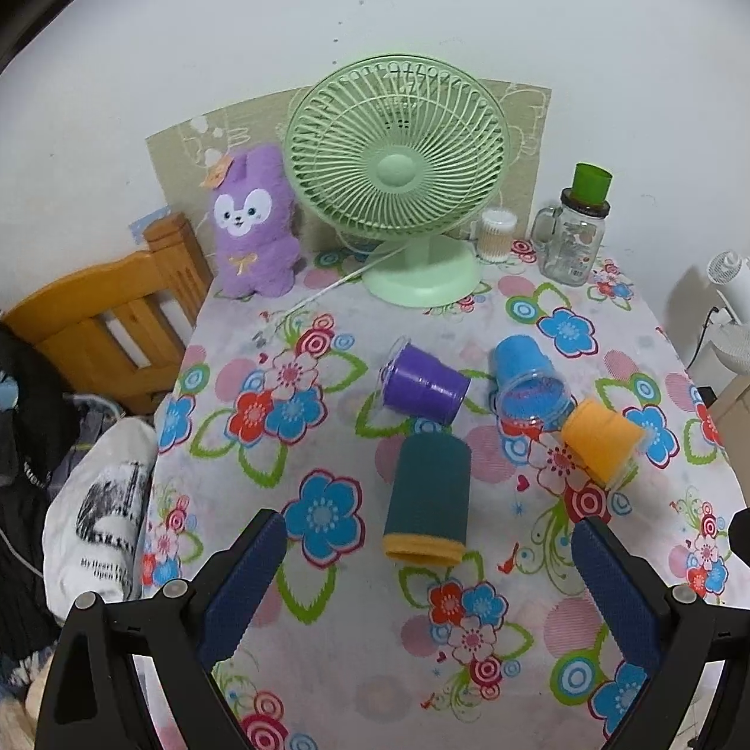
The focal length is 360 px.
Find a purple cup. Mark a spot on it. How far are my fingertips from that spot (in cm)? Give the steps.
Where the fingertips would meet: pixel (425, 505), depth ≈ 13.1 cm
Purple cup: pixel (418, 386), depth ≈ 34.0 cm
Forward = object depth − fingertip depth = 34.0 − 13.1 = 20.9 cm
Right of the fingertips ≈ -0.8 cm
Down from the fingertips ≈ -5.7 cm
Straight-line distance = √(forward² + right² + down²) = √(20.9² + (-0.8)² + (-5.7)²) = 21.7 cm
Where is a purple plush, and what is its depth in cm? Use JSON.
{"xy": [257, 247], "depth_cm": 42.7}
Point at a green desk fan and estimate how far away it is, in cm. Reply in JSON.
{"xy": [398, 145], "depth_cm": 25.4}
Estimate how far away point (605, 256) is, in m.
0.57
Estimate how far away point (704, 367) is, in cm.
107.6
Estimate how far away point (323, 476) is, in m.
0.35
